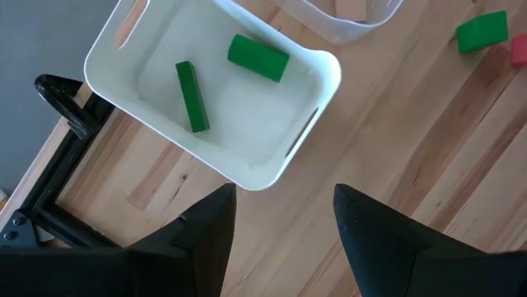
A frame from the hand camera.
### which way from the green bar are the jaws in the image, right or left?
Right

### Is it necessary for the green cylinder to move right to become aligned with the motionless gripper?
Yes

